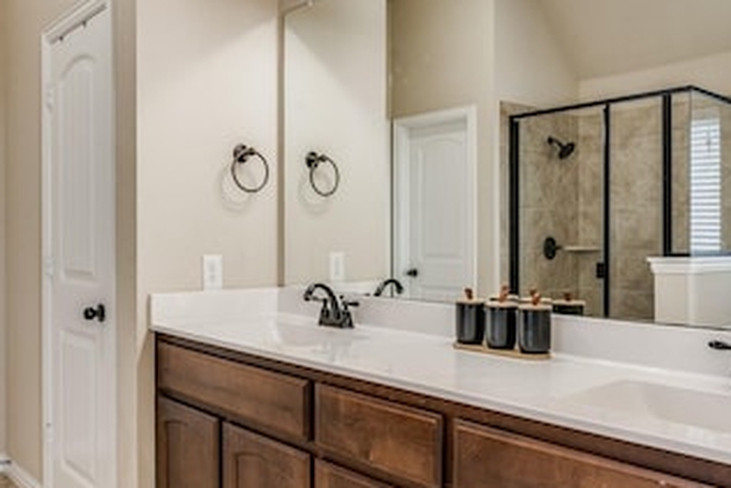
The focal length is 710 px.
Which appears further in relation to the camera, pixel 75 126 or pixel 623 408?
pixel 75 126

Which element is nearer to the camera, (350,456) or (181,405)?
(350,456)

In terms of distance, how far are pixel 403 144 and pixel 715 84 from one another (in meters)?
0.95

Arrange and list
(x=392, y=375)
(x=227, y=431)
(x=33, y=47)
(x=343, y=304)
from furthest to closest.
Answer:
(x=33, y=47)
(x=343, y=304)
(x=227, y=431)
(x=392, y=375)

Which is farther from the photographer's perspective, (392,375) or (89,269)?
(89,269)

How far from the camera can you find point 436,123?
225 cm

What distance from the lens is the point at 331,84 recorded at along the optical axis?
2.59m

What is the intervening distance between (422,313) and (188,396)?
2.57 feet

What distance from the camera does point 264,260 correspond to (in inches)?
106

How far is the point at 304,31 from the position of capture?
8.71 feet

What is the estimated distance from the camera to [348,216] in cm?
254

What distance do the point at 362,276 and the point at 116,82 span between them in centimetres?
111

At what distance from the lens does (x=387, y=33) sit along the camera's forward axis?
239 cm

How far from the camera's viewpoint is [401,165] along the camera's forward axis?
7.73 feet

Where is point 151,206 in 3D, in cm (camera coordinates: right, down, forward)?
(-73, -13, 236)

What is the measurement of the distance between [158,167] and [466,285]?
1.10 meters

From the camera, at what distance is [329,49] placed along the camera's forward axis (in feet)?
8.46

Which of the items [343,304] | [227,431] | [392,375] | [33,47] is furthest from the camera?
[33,47]

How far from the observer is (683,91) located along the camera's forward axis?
1721 mm

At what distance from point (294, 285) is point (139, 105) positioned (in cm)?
86

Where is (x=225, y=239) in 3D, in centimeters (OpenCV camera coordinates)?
(-52, -2, 257)

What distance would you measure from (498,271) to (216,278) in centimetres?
103

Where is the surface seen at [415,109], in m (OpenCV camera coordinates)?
(0.15, -0.43, 2.32)
